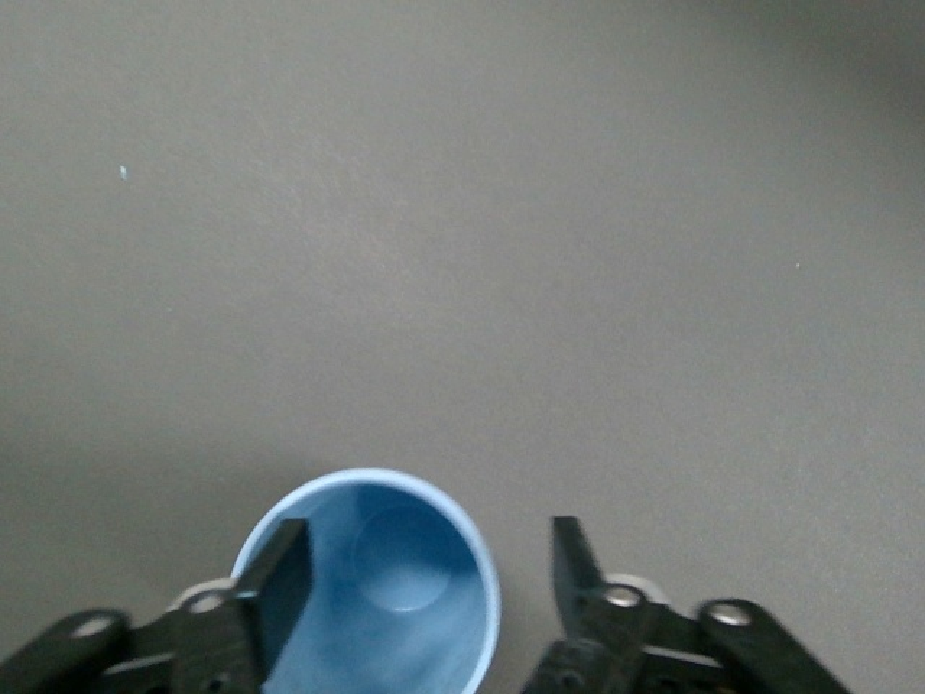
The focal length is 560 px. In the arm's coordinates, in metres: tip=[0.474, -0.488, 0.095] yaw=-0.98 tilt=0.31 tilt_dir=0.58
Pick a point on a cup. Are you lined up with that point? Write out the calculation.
Cup: at (390, 580)
Where the gripper would land: (443, 536)
Error right in the image: about -0.023 m
Error up in the image: about -0.018 m
Image right, in the arm's axes = (cos(yaw), sin(yaw)) = (cos(-0.98), sin(-0.98)) = (0.557, -0.830)
Image up, in the arm's axes = (-sin(yaw), cos(yaw)) = (0.830, 0.557)
Move = error right * image right + error up * image up = -0.023 * (0.557, -0.830) + (-0.018) * (0.830, 0.557) = (-0.028, 0.009) m
Goal = tip + move = (0.474, -0.488) + (-0.028, 0.009) = (0.446, -0.479) m
Length of the move = sqrt((-0.028)^2 + 0.009^2) = 0.029 m
Lined up (within 0.02 m)? 0.029 >= 0.02, so no
